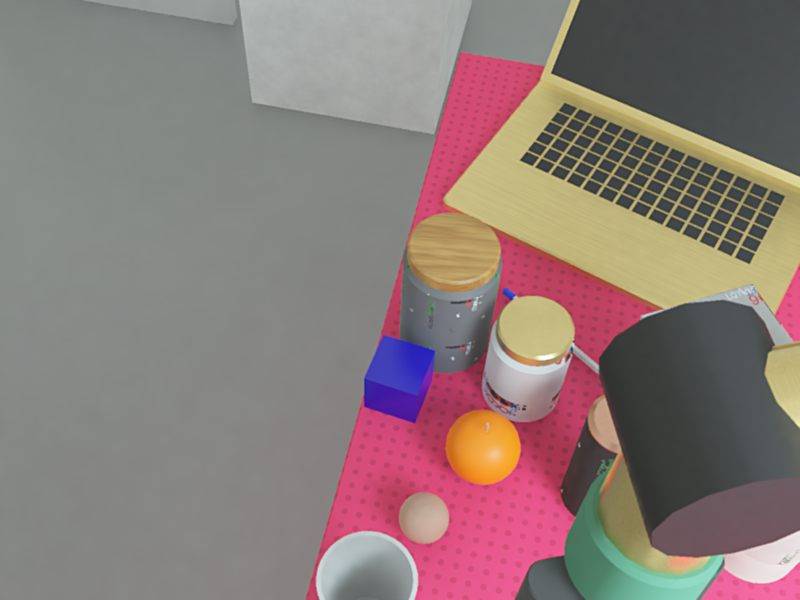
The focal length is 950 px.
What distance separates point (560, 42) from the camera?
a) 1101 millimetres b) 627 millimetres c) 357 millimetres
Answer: a
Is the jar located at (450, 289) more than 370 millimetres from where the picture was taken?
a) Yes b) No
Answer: a
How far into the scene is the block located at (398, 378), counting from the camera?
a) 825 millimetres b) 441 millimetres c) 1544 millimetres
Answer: a
